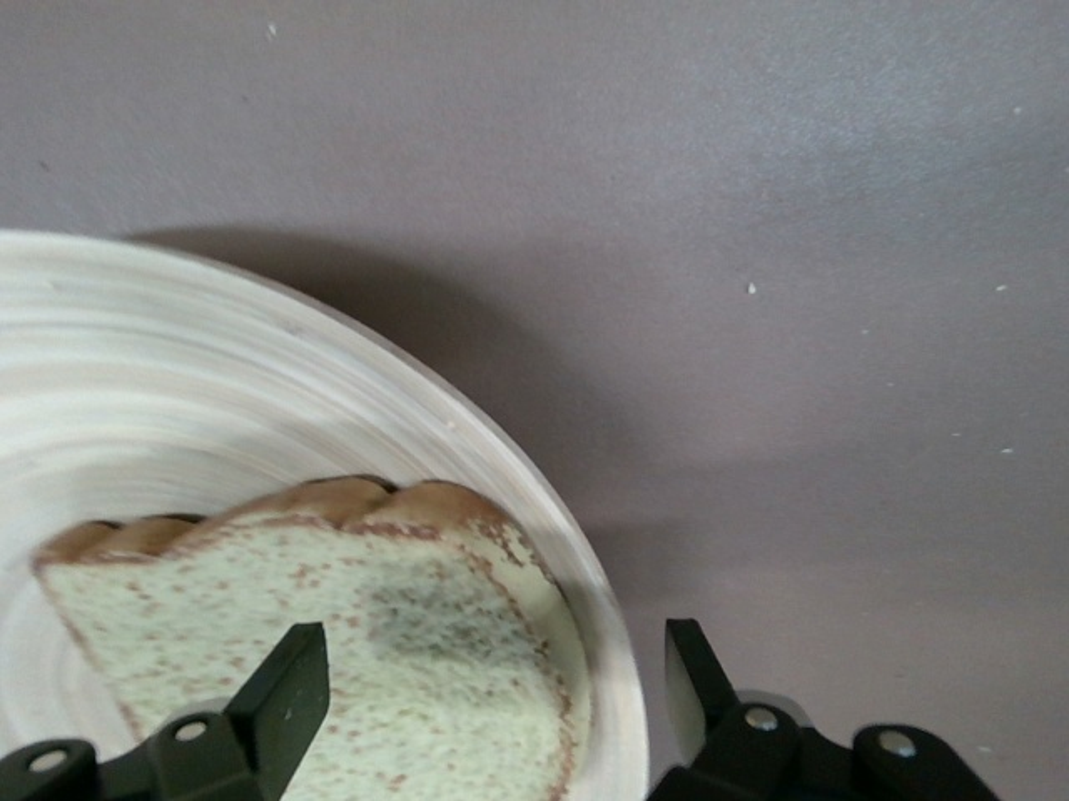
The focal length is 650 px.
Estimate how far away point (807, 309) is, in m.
0.185
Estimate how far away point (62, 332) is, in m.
0.163
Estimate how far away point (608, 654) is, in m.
0.174
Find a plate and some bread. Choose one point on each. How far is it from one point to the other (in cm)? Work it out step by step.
Plate: at (172, 382), depth ≈ 17.3 cm
Bread: at (458, 666), depth ≈ 17.9 cm
Difference across the image ≈ 10.9 cm
Depth difference = 17.9 − 17.3 = 0.6 cm
Total distance = √(difference across the image² + depth difference²) = √(10.9² + 0.6²) = 10.9 cm
